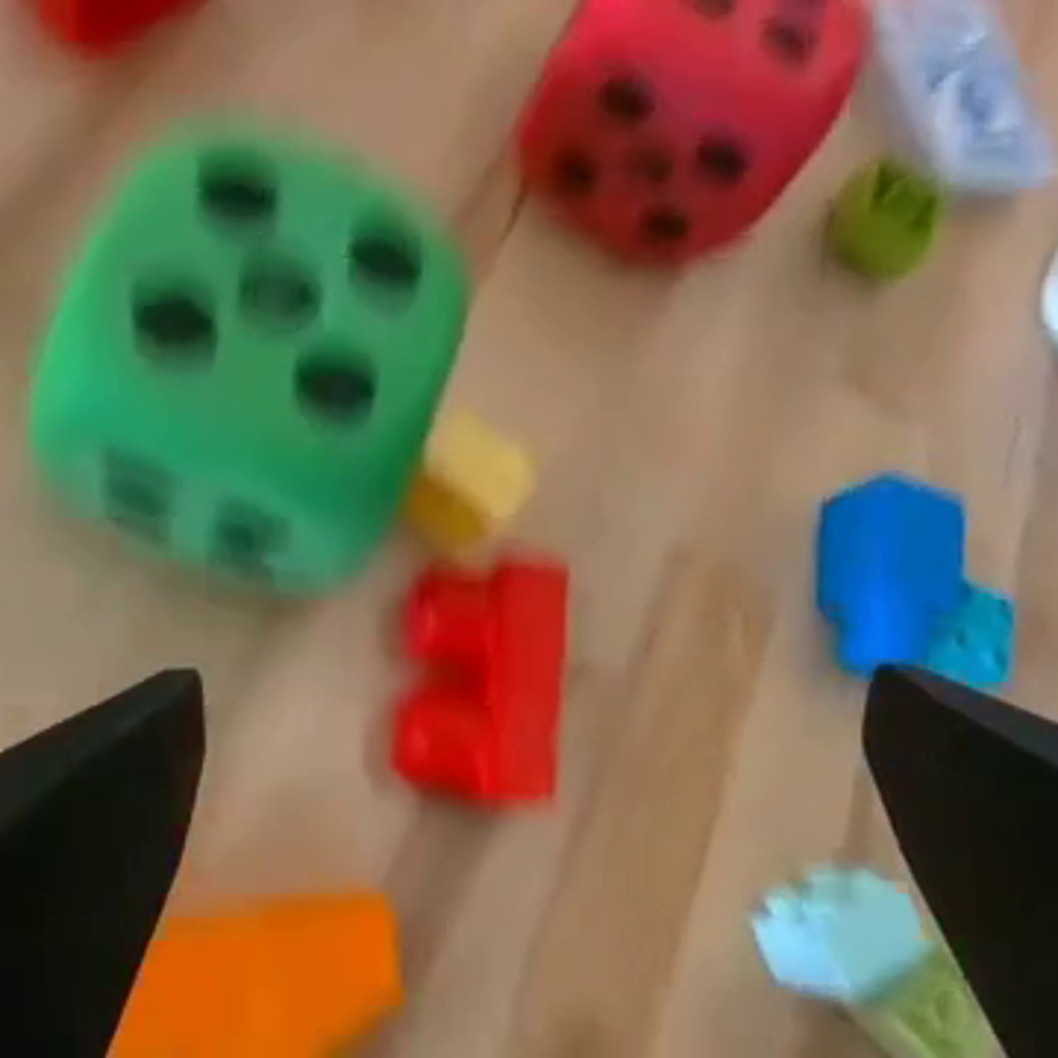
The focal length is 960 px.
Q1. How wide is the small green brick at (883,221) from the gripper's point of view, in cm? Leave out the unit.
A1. 3.8

